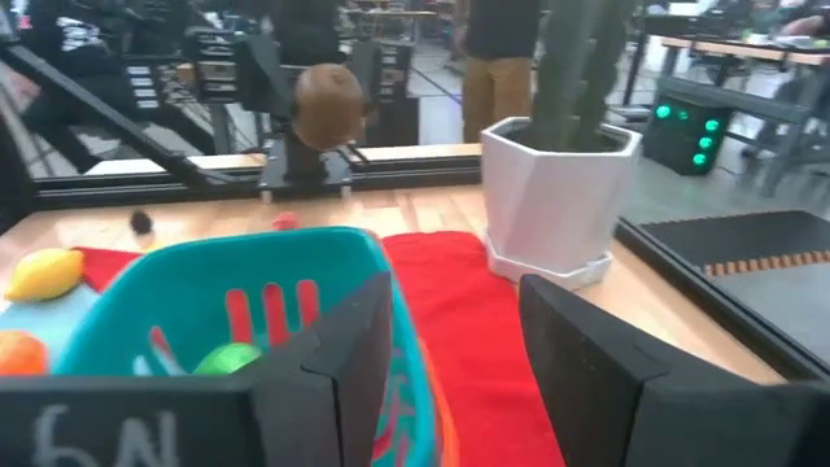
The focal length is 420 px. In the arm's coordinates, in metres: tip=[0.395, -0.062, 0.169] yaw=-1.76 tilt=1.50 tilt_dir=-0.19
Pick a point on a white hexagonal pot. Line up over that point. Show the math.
White hexagonal pot: at (554, 192)
Where the gripper would land: below the picture
Error right in the picture ≈ 0.108 m
Error up in the picture ≈ 0.246 m
Picture right, in the arm's axes = (cos(yaw), sin(yaw)) = (cos(-1.76), sin(-1.76)) = (-0.188, -0.982)
Picture up, in the arm's axes = (-sin(yaw), cos(yaw)) = (0.982, -0.188)
Move = error right × picture right + error up × picture up = 0.108 × (-0.188, -0.982) + 0.246 × (0.982, -0.188) = (0.221, -0.152) m
Target = tip + move = (0.395, -0.062) + (0.221, -0.152) = (0.616, -0.214) m
Distance to move = √(0.221² + (-0.152)²) = 0.268 m
Lined up already (within 0.02 m)? 0.268 ≥ 0.02, so no
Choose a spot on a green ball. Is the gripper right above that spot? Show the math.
Green ball: at (228, 357)
Where the gripper would land: below the picture
Error right in the picture ≈ -0.126 m
Error up in the picture ≈ 0.115 m
Picture right, in the arm's axes = (cos(yaw), sin(yaw)) = (cos(-1.76), sin(-1.76)) = (-0.188, -0.982)
Picture up, in the arm's axes = (-sin(yaw), cos(yaw)) = (0.982, -0.188)
Move = error right × picture right + error up × picture up = -0.126 × (-0.188, -0.982) + 0.115 × (0.982, -0.188) = (0.137, 0.102) m
Target = tip + move = (0.395, -0.062) + (0.137, 0.102) = (0.532, 0.040) m
Distance to move = √(0.137² + 0.102²) = 0.171 m
Lined up (within 0.02 m)? 0.171 ≥ 0.02, so no
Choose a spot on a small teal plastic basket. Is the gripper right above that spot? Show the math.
Small teal plastic basket: at (162, 310)
Where the gripper would land: below the picture
Error right in the picture ≈ -0.179 m
Error up in the picture ≈ 0.143 m
Picture right, in the arm's axes = (cos(yaw), sin(yaw)) = (cos(-1.76), sin(-1.76)) = (-0.188, -0.982)
Picture up, in the arm's axes = (-sin(yaw), cos(yaw)) = (0.982, -0.188)
Move = error right × picture right + error up × picture up = -0.179 × (-0.188, -0.982) + 0.143 × (0.982, -0.188) = (0.174, 0.149) m
Target = tip + move = (0.395, -0.062) + (0.174, 0.149) = (0.569, 0.087) m
Distance to move = √(0.174² + 0.149²) = 0.229 m
Lined up (within 0.02 m)? 0.229 ≥ 0.02, so no
